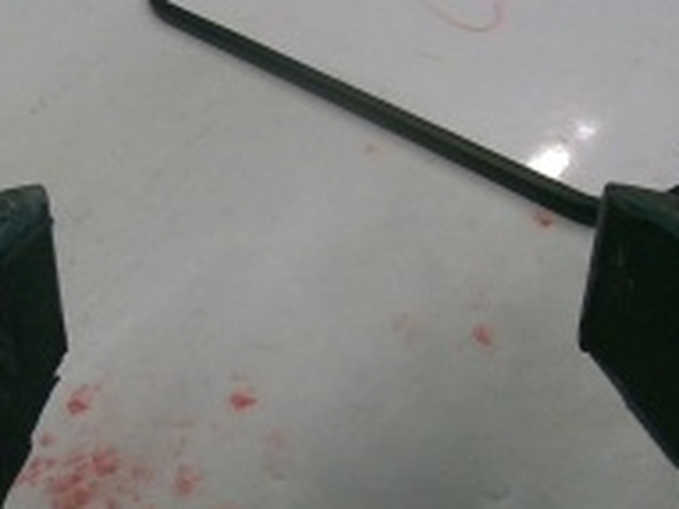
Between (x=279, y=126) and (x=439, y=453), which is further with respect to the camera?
(x=279, y=126)

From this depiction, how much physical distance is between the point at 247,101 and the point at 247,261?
0.158ft

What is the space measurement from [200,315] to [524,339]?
0.203 feet

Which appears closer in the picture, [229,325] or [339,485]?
[339,485]

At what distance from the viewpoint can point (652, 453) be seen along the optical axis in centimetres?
12.5

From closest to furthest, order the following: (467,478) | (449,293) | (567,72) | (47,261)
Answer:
(47,261)
(467,478)
(449,293)
(567,72)

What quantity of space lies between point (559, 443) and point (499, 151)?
63 millimetres

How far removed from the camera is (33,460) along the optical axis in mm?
138

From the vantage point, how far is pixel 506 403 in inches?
5.25

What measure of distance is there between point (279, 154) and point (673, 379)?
10.4cm

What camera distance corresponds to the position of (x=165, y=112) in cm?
18.9

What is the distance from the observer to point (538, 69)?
0.574 ft

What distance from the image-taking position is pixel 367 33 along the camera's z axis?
0.625ft

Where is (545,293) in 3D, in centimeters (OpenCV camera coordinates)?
(3.8, 0.7, 14.5)

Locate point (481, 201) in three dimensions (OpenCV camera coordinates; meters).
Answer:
(0.029, -0.011, 0.160)

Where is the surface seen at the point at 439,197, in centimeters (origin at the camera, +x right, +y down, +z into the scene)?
(2.0, -1.2, 16.2)

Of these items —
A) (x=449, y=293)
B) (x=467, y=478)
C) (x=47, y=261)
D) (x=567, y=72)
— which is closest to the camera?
(x=47, y=261)

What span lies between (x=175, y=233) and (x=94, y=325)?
0.088 ft

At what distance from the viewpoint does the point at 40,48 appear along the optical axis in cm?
21.2

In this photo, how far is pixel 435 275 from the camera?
15.1 centimetres

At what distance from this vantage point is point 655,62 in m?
0.172

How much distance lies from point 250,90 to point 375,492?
10.5cm

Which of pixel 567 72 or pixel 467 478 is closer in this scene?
pixel 467 478
